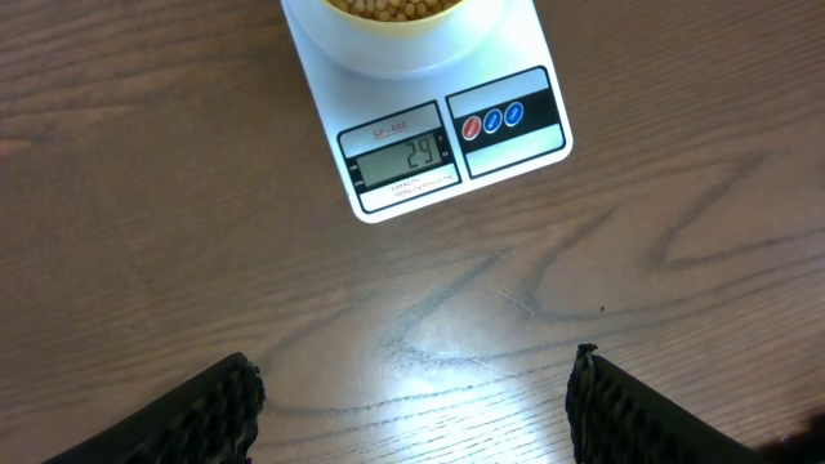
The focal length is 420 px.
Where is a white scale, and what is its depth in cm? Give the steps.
Pixel: (445, 121)
Edge pixels: (320, 114), (544, 40)
Size in the image = √((544 - 320)² + (114 - 40)²) = 236 px
True size ≈ 14.9 cm
Distance from the camera = focal length · true size / size in the image = 420 · 14.9 / 236 = 26.5 cm
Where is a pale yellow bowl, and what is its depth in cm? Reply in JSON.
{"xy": [414, 27], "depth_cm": 20.8}
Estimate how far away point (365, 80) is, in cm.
26.2
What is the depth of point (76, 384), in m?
0.29
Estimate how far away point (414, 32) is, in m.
0.22
